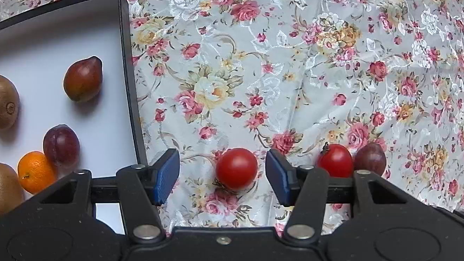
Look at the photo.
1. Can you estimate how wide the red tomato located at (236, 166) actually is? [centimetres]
About 3.2 cm
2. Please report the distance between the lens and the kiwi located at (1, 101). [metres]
About 0.176 m
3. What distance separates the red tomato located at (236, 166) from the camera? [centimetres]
About 19.8 cm
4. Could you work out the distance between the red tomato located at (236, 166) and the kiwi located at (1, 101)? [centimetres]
About 22.2 cm
